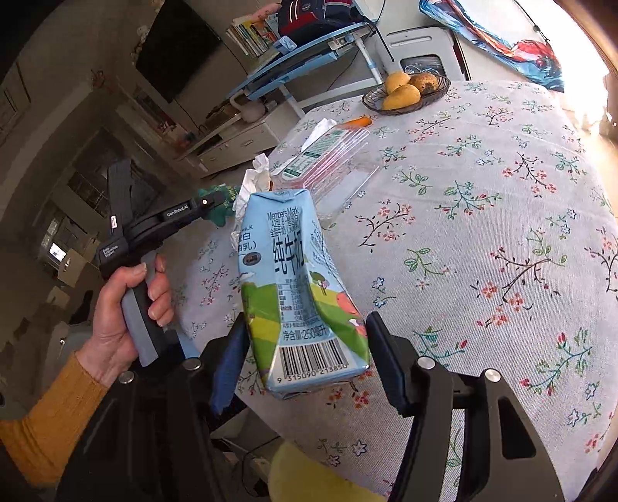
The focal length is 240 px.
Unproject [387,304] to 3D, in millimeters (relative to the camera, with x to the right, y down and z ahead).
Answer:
(51, 29, 147)

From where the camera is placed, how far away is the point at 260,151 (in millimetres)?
1594

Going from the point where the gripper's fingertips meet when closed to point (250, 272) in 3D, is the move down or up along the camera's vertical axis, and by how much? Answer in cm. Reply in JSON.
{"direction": "up", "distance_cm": 3.0}

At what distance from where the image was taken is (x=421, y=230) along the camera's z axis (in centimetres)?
16.3

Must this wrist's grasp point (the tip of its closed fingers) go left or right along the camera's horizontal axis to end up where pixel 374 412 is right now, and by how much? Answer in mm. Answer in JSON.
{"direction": "right", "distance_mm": 35}

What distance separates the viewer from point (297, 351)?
8.9cm

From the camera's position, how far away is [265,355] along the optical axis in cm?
8.8

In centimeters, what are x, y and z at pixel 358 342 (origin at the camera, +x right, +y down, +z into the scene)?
(2.0, 3.3, 8.9)

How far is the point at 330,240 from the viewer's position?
0.21m

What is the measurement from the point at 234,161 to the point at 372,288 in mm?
1947

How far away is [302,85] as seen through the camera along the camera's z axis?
124.1 centimetres

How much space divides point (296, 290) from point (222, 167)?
2.19 meters

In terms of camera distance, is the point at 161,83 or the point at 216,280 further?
the point at 161,83

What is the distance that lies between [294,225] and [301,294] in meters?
0.04

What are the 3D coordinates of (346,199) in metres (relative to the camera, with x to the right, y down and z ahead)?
(0.038, -0.060, 0.230)

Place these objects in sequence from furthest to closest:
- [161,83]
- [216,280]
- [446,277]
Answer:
[161,83], [216,280], [446,277]

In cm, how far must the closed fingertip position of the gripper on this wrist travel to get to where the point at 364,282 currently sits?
5.7

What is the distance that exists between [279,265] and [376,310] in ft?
0.25

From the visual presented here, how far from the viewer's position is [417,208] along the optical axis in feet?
0.58

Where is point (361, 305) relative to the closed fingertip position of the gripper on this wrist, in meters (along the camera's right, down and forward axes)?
(0.035, -0.005, 0.028)

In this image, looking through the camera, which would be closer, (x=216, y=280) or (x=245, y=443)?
(x=216, y=280)

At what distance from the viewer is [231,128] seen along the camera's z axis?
149.6 cm

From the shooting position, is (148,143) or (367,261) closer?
(367,261)

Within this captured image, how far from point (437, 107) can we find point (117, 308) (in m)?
0.45

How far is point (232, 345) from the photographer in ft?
0.28

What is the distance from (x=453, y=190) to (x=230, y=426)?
725 mm

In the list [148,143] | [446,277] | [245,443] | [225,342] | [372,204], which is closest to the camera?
[225,342]
